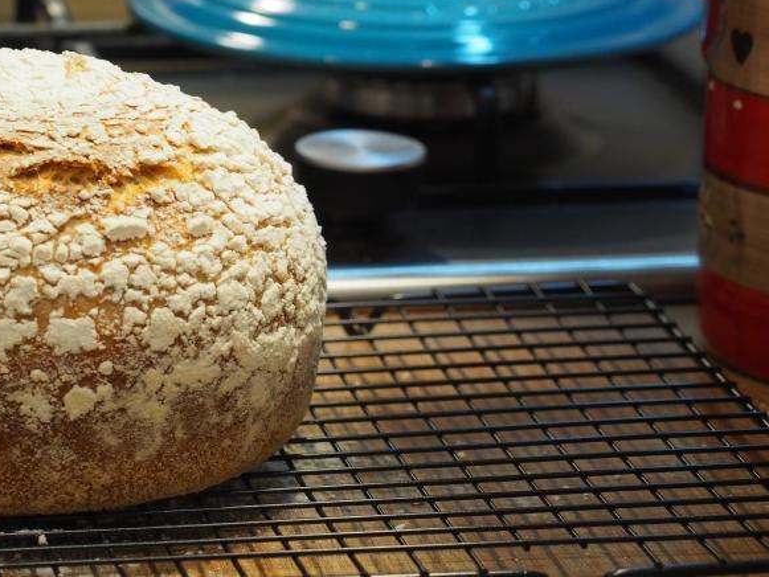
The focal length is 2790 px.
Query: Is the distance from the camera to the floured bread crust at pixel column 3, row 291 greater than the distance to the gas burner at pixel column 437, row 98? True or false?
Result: false
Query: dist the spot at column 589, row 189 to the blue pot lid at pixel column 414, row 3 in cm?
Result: approx. 10.9 centimetres
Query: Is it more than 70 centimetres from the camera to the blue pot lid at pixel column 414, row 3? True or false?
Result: true
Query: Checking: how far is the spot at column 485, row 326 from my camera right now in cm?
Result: approx. 105.2 centimetres
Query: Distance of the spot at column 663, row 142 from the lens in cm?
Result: approx. 123.8 centimetres
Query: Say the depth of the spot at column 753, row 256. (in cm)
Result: approx. 101.0 centimetres
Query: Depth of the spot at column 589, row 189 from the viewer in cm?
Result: approx. 115.9 centimetres
